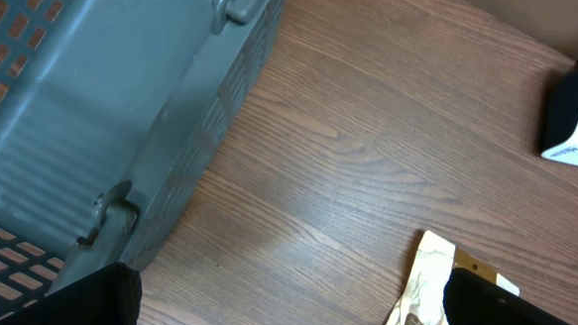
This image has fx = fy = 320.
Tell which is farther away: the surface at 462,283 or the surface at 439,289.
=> The surface at 439,289.
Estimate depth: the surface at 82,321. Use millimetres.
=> 74 millimetres.
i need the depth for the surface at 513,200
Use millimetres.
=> 424 millimetres.
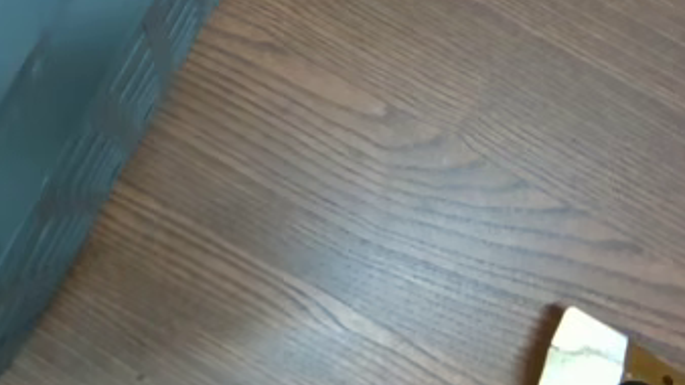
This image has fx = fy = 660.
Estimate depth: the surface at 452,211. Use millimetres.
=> 423 millimetres.
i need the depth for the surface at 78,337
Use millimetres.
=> 385 millimetres.
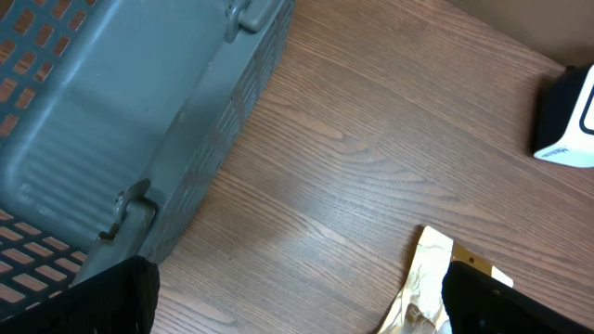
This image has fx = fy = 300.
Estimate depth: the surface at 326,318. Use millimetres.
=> 396 millimetres.
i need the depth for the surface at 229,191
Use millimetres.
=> 402 millimetres.
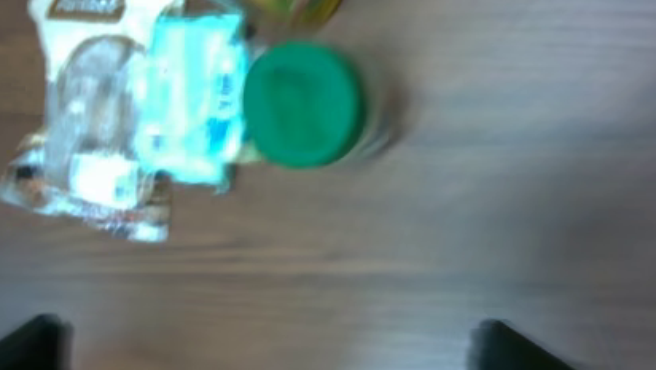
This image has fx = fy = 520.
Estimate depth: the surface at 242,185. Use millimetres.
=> 378 millimetres.
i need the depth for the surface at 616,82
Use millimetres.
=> 279 millimetres.
